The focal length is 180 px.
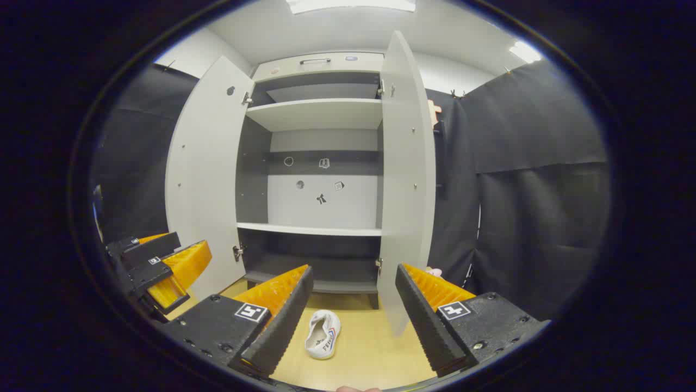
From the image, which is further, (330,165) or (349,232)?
(330,165)

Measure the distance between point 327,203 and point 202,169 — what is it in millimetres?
491

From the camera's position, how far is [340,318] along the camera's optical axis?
50.6 centimetres

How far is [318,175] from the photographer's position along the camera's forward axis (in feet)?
2.314

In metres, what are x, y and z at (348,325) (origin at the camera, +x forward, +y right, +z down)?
(0.471, 0.012, 0.411)

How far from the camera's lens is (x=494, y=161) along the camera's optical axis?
697 mm

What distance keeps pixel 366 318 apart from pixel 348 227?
409 mm

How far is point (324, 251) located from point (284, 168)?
1.461 feet

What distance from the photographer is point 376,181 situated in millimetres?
702

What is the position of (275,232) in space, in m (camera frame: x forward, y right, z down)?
(0.769, -0.316, 0.098)

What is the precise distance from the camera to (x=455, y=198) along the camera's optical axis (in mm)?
913

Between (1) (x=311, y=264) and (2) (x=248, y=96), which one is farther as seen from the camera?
(1) (x=311, y=264)

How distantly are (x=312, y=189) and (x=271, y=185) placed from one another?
0.607 feet

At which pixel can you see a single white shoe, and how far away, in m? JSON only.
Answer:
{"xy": [323, 334], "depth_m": 0.412}

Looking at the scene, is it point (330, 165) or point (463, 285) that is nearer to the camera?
point (330, 165)

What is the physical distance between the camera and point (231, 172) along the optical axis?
1.490ft

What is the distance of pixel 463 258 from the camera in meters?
0.971

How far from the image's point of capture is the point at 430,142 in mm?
205
